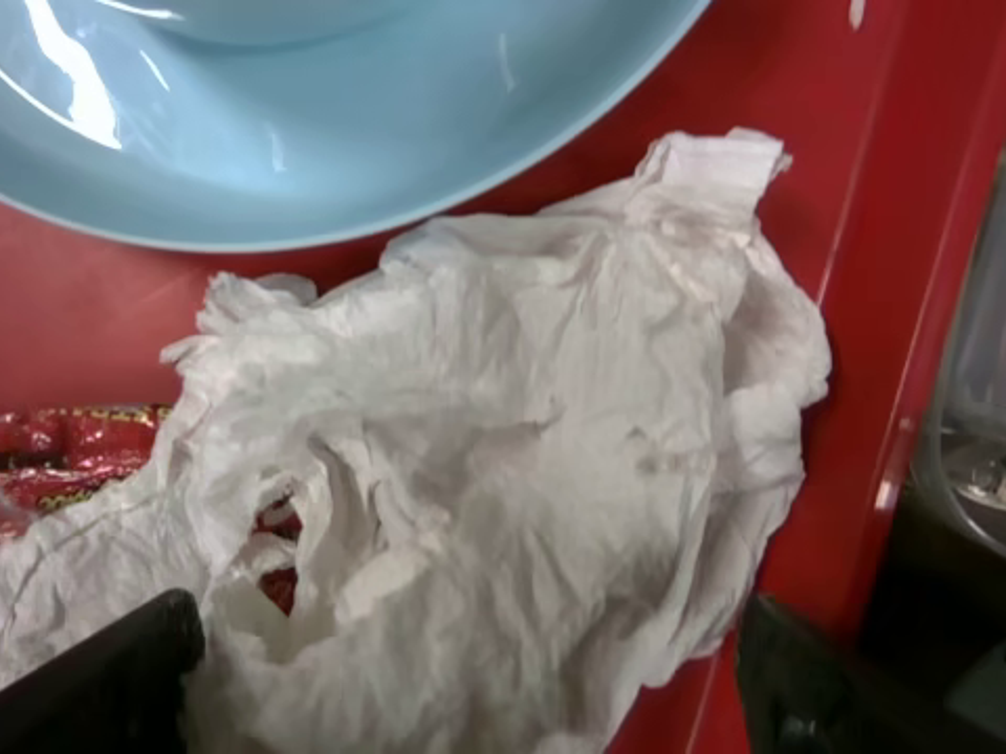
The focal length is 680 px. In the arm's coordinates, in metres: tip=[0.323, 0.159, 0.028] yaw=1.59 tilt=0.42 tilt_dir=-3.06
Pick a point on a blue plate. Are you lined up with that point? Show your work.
Blue plate: pixel (172, 143)
Going straight down, the gripper lands at: (465, 624)
Gap right in the picture ≈ -0.057 m
Gap up in the picture ≈ 0.078 m
Picture right, in the arm's axes = (cos(yaw), sin(yaw)) = (cos(1.59), sin(1.59)) = (-0.019, 1.000)
Picture up, in the arm's axes = (-sin(yaw), cos(yaw)) = (-1.000, -0.019)
Move = gap right * picture right + gap up * picture up = -0.057 * (-0.019, 1.000) + 0.078 * (-1.000, -0.019) = (-0.077, -0.058) m
Target = tip + move = (0.323, 0.159) + (-0.077, -0.058) = (0.246, 0.101) m
Distance to move = sqrt((-0.077)^2 + (-0.058)^2) = 0.096 m
Lined up (within 0.02 m)? 0.096 >= 0.02, so no
